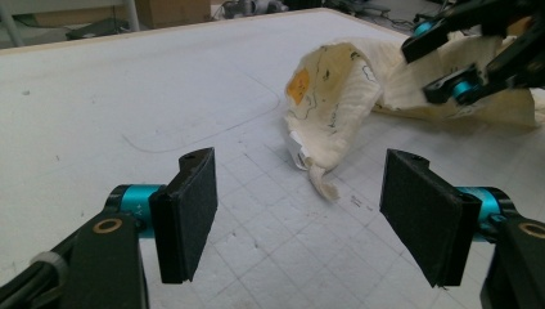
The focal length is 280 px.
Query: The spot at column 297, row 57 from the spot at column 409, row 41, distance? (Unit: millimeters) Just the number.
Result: 142
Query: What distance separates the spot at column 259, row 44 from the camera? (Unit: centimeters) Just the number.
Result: 38.2
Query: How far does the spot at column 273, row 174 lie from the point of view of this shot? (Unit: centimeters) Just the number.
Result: 19.6
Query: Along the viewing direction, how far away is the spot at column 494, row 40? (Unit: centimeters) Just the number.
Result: 23.2
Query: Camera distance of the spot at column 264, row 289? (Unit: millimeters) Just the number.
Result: 137
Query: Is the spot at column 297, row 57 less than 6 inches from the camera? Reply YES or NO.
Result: NO.
